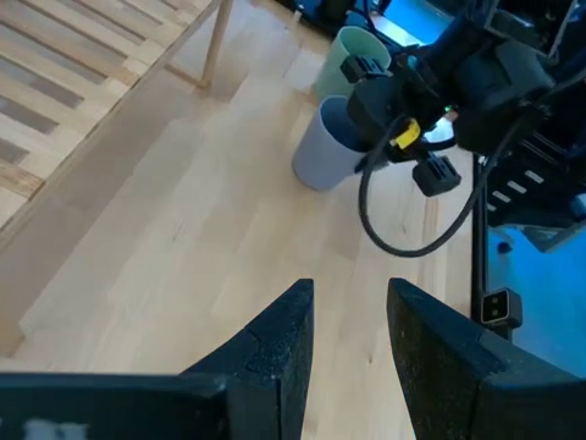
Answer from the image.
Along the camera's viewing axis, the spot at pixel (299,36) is 71 cm out.
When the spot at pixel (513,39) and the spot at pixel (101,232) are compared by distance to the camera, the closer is the spot at pixel (513,39).
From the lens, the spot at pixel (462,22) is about 33 cm away.
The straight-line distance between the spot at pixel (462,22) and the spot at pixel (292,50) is 40 cm.
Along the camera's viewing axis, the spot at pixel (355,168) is 49 cm out.
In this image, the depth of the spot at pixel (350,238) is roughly 53 cm.
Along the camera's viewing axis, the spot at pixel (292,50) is 68 cm out.
